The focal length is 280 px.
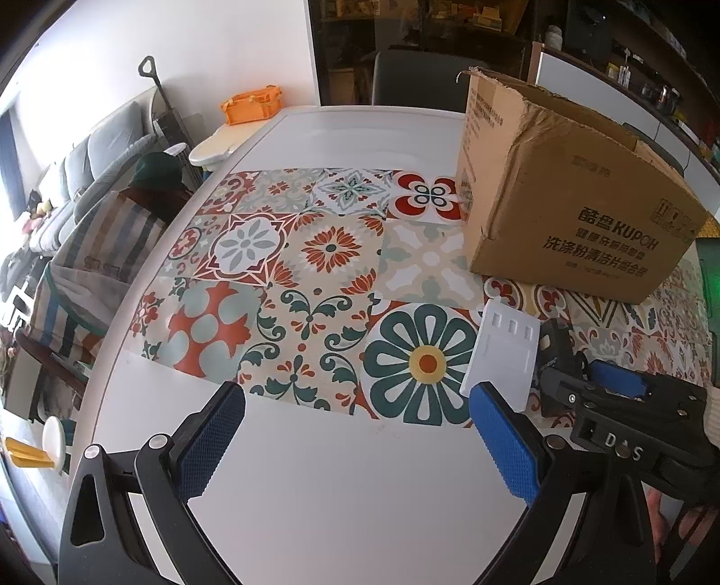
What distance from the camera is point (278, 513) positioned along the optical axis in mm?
136

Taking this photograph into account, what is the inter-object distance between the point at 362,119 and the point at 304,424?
0.506 meters

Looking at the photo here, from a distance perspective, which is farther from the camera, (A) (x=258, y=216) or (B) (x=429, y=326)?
(A) (x=258, y=216)

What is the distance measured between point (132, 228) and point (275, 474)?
15.43 inches

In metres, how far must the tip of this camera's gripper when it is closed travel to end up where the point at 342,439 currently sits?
0.061

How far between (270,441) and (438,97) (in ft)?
3.017

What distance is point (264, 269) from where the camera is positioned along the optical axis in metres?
0.241

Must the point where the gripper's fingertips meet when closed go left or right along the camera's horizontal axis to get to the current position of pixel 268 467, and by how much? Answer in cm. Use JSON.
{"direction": "left", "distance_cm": 5.8}

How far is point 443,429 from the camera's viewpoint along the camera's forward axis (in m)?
0.162

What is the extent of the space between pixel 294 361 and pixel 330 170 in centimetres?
25.5

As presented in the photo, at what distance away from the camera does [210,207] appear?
30.7cm

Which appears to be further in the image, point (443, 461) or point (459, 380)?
point (459, 380)

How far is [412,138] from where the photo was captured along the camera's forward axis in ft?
1.234

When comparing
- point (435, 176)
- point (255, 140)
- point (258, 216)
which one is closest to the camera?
point (258, 216)

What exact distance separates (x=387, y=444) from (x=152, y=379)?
0.201 metres

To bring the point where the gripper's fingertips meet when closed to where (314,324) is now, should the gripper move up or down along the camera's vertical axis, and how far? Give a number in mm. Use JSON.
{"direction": "up", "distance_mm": 21}

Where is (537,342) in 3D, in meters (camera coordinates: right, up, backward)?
(0.133, -0.026, -0.171)

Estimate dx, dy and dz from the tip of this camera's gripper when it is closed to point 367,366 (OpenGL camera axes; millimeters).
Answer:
(7, -7, -59)

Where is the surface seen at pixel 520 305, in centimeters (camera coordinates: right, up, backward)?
(14.0, 0.0, -20.7)

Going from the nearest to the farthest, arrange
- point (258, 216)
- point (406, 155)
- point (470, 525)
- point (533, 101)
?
point (470, 525)
point (533, 101)
point (258, 216)
point (406, 155)

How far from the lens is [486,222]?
176mm

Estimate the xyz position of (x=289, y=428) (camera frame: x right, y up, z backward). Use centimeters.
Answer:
(-4.5, -8.1, -16.8)

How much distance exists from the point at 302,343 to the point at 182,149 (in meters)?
1.402

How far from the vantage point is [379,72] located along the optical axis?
0.609 m

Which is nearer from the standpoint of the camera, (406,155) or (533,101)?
(533,101)

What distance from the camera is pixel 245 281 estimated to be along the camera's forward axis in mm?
236

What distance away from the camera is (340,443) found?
0.162 m
